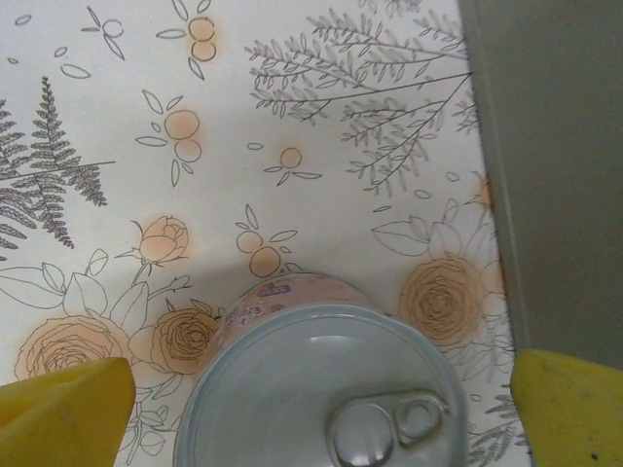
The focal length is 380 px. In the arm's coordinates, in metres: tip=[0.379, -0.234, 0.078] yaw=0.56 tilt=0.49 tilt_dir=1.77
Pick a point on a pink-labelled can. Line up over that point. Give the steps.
Pink-labelled can: at (321, 394)
Where the gripper would land: (322, 372)
Offset right in the image ≈ 0.000 m
Offset up in the image ≈ -0.005 m
Image right, in the arm's axes = (cos(yaw), sin(yaw)) = (cos(0.56), sin(0.56)) = (0.847, 0.531)
Image up, in the arm's axes = (-sin(yaw), cos(yaw)) = (-0.531, 0.847)
Move = offset right · image right + offset up · image up = 0.000 · (0.847, 0.531) + (-0.005) · (-0.531, 0.847) = (0.003, -0.004) m
Goal = tip + move = (0.379, -0.234) + (0.003, -0.004) = (0.382, -0.238) m
Distance to move = √(0.003² + (-0.004)²) = 0.005 m
Lined up before moving (within 0.02 m)? 0.005 < 0.02, so yes
